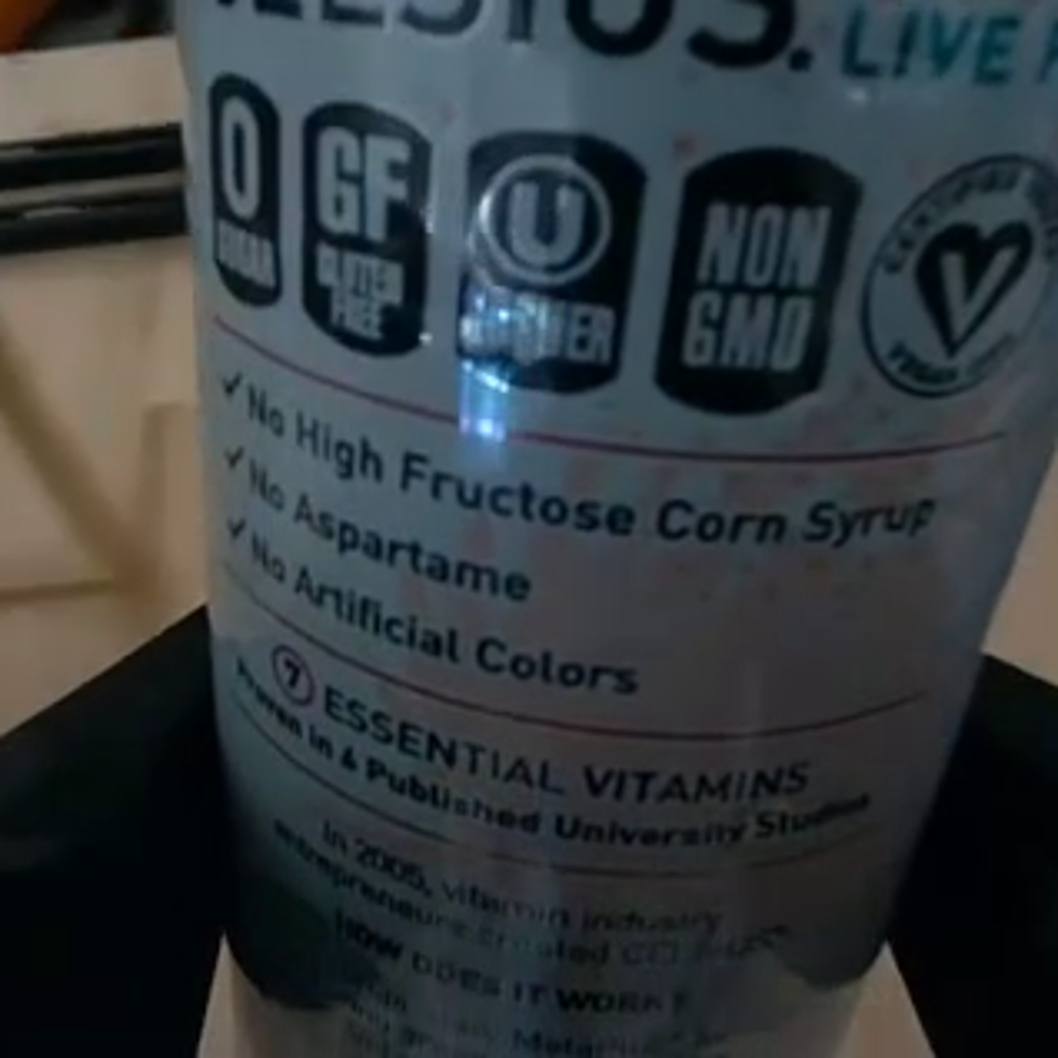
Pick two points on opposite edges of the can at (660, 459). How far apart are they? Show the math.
Actual span ≈ 5.2 cm
Endpoints: (207, 459), (1046, 459)
Apparent span = 1046 - 207 = 839 px
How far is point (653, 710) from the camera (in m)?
0.062
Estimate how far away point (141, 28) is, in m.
2.178
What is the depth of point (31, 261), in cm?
59.6
